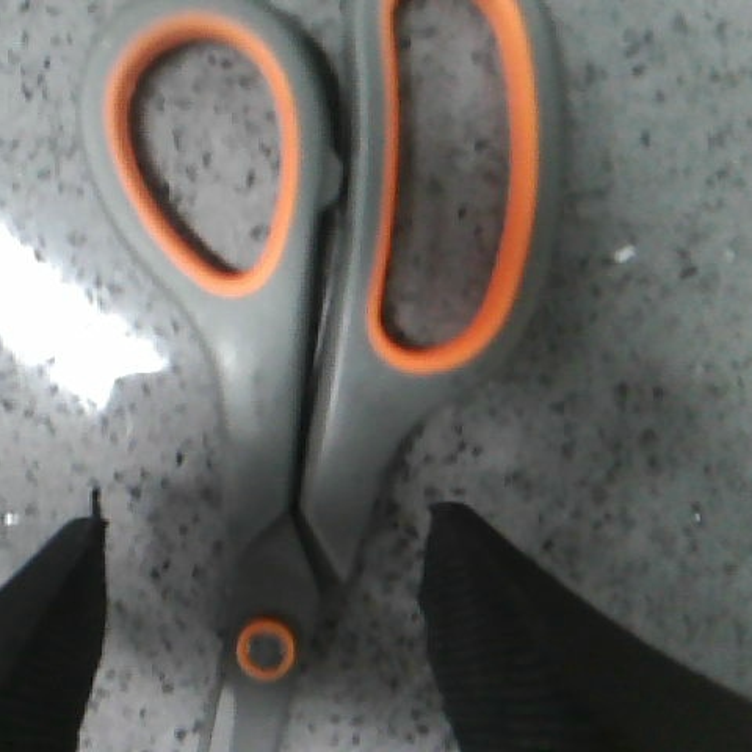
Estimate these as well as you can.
Along where the gripper points, the separation between its tips and the scissors at pixel (323, 392) is 2 centimeters.
To center the scissors at pixel (323, 392) on the tool axis, the gripper moves 1 centimeter to the right and 2 centimeters up.
